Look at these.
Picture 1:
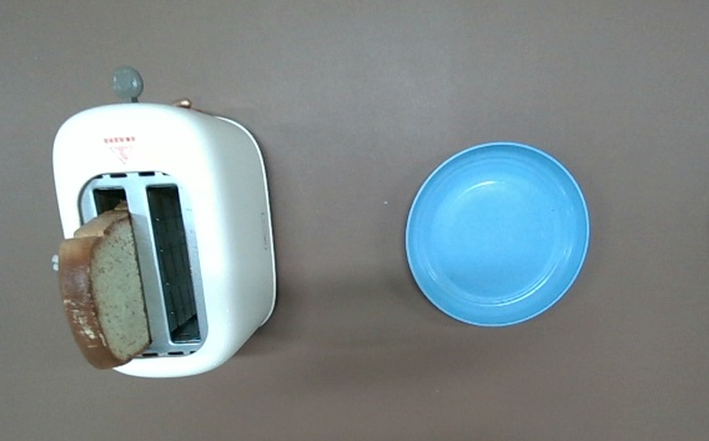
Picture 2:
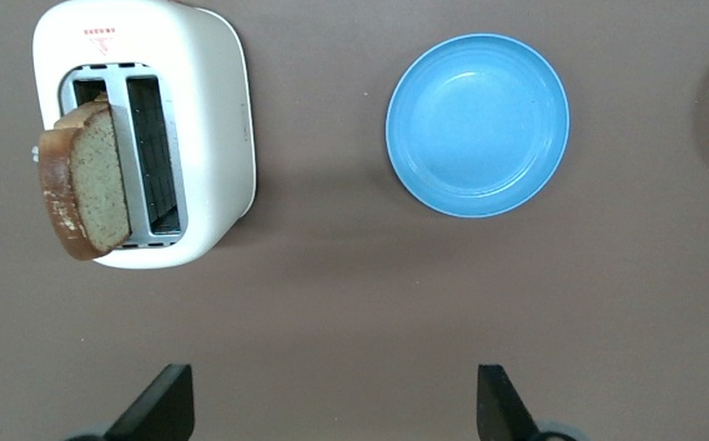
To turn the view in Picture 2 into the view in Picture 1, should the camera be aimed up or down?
up
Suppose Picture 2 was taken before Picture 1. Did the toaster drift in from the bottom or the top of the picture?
the top
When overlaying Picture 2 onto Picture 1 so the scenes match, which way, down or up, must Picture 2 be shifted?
down
